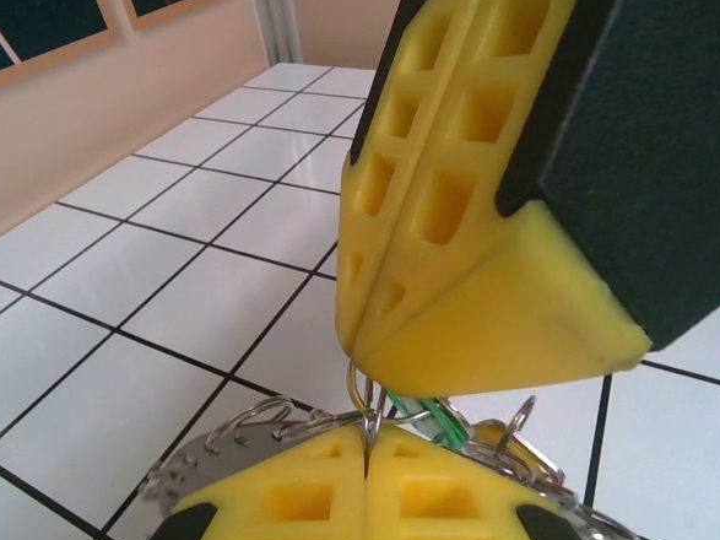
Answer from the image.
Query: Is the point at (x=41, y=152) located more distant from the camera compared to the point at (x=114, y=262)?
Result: Yes
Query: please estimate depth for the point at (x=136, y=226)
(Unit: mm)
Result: Approx. 426 millimetres
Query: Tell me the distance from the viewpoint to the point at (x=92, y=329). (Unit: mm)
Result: Approx. 333 millimetres
